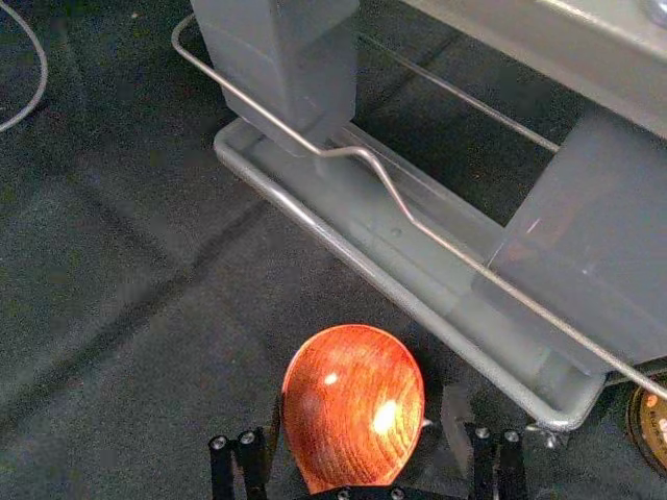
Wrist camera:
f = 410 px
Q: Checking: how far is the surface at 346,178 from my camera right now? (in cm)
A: That's 23.2 centimetres.
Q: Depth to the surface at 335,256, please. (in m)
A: I'd say 0.222 metres.
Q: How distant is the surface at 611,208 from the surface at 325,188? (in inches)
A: About 6.0 inches, straight-line.
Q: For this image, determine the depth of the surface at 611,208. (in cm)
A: Looks like 9.5 centimetres.
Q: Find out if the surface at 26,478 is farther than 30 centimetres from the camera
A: No.
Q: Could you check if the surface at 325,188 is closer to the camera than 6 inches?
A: No.
